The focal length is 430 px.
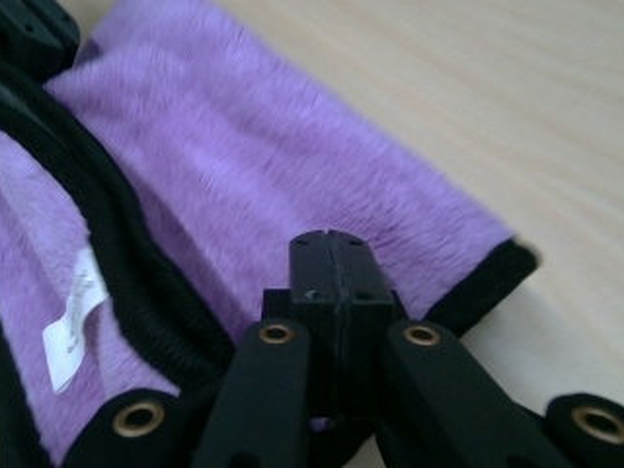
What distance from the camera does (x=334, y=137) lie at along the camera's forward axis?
140 millimetres

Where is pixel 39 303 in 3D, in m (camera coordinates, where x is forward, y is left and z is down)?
(0.122, 0.082, 0.021)

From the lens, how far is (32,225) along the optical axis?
0.390 feet

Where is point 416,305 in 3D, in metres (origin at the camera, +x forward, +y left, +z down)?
(0.093, -0.022, 0.015)

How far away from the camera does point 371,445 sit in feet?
0.30

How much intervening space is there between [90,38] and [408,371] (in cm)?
20.0

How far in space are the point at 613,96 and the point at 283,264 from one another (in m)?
0.16

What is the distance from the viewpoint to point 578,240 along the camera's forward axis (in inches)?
5.71

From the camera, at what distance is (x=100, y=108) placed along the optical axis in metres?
0.17

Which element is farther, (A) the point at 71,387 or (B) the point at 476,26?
(B) the point at 476,26

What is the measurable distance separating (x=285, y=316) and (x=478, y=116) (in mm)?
138

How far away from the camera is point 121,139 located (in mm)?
163

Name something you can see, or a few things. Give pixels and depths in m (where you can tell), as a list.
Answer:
- towel [279, 147]: 0.145 m
- white label [69, 322]

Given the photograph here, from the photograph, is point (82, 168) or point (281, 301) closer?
point (281, 301)

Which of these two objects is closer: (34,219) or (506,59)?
(34,219)

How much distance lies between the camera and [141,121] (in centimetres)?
16.7

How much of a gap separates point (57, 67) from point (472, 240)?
0.550ft

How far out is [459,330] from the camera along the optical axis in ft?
0.30
